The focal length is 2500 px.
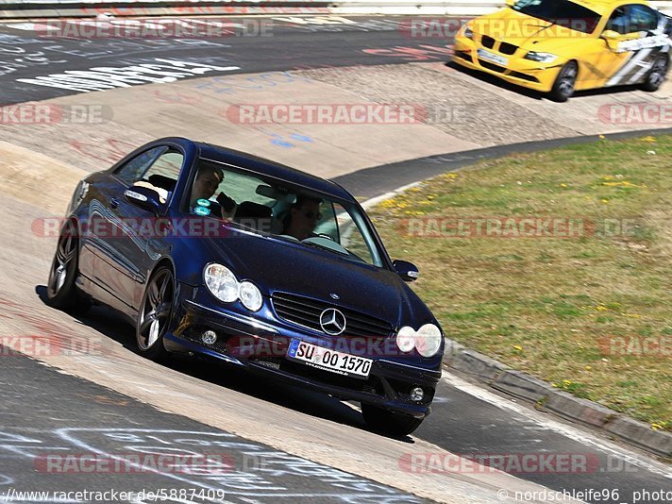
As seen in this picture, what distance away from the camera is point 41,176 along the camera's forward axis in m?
29.8

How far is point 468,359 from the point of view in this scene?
2190cm

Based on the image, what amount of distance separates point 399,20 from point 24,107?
93.8 ft

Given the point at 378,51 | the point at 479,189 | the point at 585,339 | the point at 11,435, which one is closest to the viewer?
the point at 11,435

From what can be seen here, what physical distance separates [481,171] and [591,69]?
11.6 m

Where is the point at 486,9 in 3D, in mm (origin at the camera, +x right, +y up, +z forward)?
(4103, 6599, 68231)

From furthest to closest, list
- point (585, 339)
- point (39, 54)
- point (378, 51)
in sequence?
1. point (378, 51)
2. point (39, 54)
3. point (585, 339)

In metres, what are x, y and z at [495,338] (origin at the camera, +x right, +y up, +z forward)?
(1.45, -0.78, 22.70)

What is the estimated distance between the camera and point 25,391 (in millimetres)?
13196

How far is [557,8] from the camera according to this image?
161 ft

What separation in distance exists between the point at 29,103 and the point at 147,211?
19.0 m

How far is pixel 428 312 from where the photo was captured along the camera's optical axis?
56.3ft

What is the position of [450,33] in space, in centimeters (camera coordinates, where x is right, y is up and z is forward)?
(279, 532, 6099)

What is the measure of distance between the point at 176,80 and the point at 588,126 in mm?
8560

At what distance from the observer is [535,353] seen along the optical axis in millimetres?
22085

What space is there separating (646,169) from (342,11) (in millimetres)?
25770

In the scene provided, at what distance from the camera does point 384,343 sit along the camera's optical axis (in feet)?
53.1

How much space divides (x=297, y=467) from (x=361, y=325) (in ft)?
12.6

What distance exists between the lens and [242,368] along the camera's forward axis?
15589 mm

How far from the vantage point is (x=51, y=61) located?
43.0 metres

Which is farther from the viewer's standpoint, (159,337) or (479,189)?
(479,189)

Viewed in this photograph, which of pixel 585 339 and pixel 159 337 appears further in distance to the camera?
pixel 585 339

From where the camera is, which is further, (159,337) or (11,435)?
(159,337)
